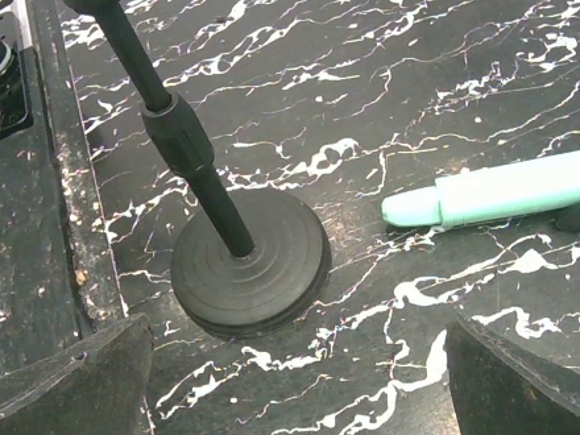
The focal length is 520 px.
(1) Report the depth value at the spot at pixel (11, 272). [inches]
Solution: The depth is 15.8 inches.
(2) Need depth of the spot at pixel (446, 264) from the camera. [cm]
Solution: 32.6 centimeters or so.
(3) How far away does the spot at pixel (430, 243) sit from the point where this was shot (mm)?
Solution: Somewhere near 336 millimeters.
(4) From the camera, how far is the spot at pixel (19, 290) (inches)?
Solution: Somewhere near 15.4 inches.
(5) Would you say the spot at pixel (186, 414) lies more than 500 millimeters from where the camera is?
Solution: no
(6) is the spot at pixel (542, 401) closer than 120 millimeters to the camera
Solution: yes
